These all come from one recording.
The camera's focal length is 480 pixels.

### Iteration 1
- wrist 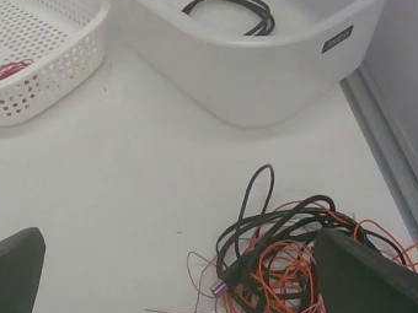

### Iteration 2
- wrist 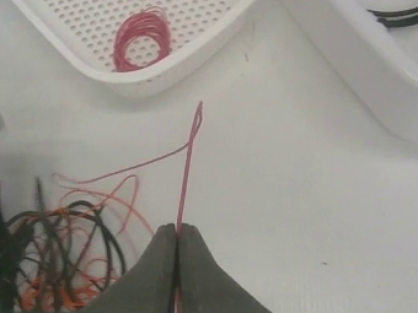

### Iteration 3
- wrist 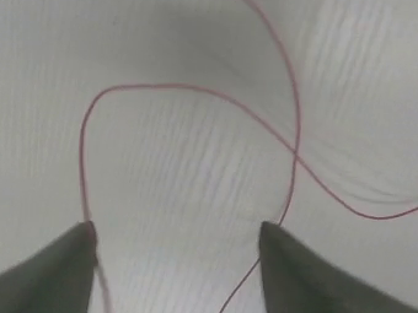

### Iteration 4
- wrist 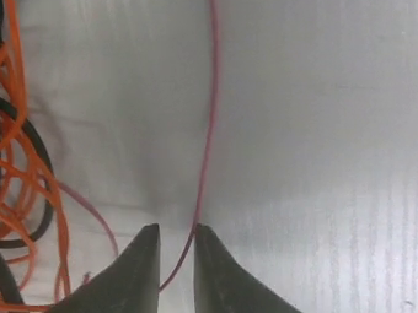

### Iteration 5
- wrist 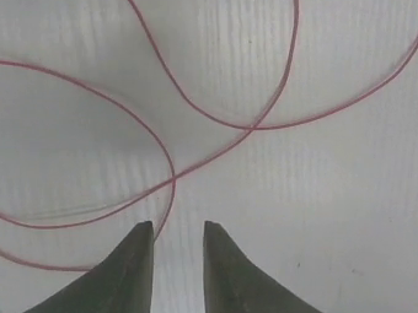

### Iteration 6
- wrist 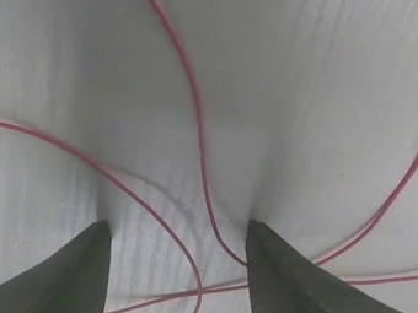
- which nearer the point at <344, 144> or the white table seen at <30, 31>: white table seen at <30, 31>
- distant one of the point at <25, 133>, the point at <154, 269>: point at <154, 269>
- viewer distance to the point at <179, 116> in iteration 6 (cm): 13.1
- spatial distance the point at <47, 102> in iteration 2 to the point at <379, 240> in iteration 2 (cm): 38.8
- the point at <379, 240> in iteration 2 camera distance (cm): 46.6
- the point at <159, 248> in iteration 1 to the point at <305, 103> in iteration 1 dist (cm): 24.1
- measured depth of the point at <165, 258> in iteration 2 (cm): 11.2
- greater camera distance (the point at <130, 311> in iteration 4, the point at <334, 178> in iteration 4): point at <334, 178> in iteration 4
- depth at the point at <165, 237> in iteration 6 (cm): 15.2
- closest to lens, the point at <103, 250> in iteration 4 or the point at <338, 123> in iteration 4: point at <338, 123> in iteration 4
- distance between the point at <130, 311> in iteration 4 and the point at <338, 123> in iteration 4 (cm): 7.1
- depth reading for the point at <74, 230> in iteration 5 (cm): 21.4
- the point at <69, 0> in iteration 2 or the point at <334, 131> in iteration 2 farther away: point at <69, 0> in iteration 2
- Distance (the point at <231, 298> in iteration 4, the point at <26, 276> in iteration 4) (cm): 11.1
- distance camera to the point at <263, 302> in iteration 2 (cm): 45.1
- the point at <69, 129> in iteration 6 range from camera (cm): 13.1
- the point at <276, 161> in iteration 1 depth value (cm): 53.7
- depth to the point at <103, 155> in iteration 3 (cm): 23.6
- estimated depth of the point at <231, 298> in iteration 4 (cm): 8.7
